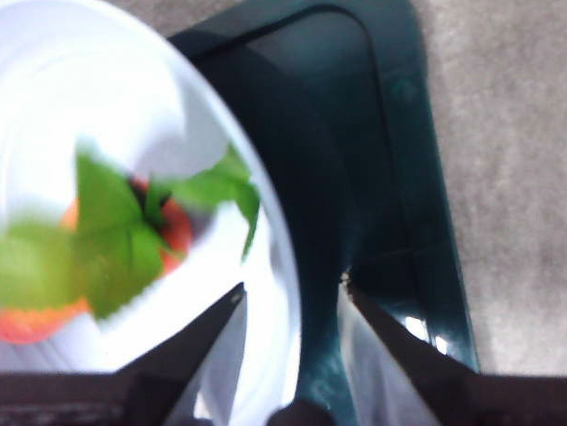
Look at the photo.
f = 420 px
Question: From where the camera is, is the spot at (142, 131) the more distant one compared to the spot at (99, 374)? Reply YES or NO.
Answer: YES.

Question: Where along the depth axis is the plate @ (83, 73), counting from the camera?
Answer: 16.0 cm or so.

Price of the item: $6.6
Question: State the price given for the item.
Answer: The item's price is $6.6.

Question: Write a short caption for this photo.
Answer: Gripper over a white dish

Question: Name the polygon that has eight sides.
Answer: An octagon

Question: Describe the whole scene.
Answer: A gripper's two fingers reach in from the bottom edge, over the rim of a round white dish. The dish holds reddish-orange items with green leaves and sits on a dark, glossy tray. The tray rests on a mottled grey-brown surface.

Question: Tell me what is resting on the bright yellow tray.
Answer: The tray is actually dark, not bright yellow, and a round white dish holding leafy red-orange items rests on it.

